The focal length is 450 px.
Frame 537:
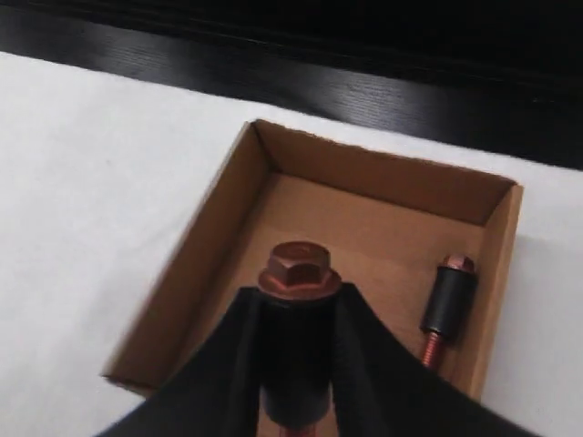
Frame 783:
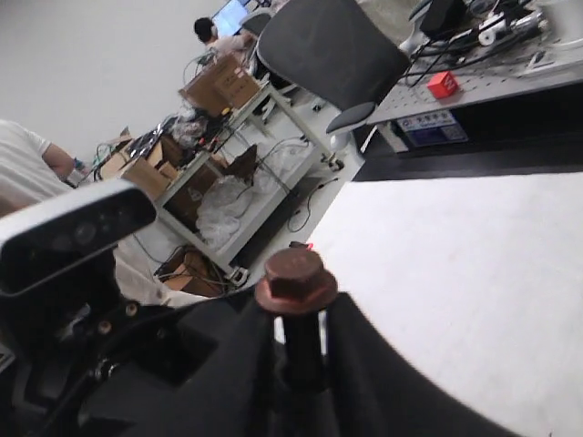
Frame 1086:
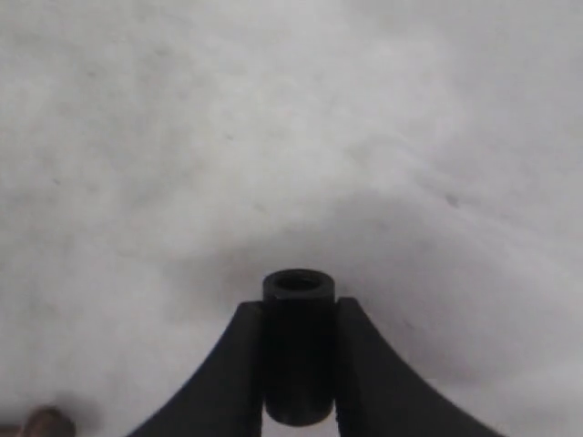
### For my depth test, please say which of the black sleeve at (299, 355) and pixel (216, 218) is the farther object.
Looks like pixel (216, 218).

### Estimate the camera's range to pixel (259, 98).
4.8 in, roughly.

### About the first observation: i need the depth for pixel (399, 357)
I'd estimate 3.4 in.

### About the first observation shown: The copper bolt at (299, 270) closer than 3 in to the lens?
No

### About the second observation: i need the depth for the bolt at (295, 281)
Roughly 3.9 in from the viewpoint.

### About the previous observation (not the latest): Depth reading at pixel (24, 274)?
Pixel (24, 274) sits about 7.5 in away.

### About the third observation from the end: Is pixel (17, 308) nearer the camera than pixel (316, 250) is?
No

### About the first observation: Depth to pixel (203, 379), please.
About 3.2 in.

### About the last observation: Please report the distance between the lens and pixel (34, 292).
Roughly 5.4 in from the viewpoint.

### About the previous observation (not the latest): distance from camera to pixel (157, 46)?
144.3 in.

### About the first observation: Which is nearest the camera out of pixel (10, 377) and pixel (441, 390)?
Closer: pixel (441, 390)

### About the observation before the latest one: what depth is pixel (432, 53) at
Pixel (432, 53) sits about 37.1 in away.

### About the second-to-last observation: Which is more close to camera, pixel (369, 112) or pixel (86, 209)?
Pixel (86, 209) is nearer the lens.

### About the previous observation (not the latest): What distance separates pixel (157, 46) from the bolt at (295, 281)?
The distance is about 155.3 in.

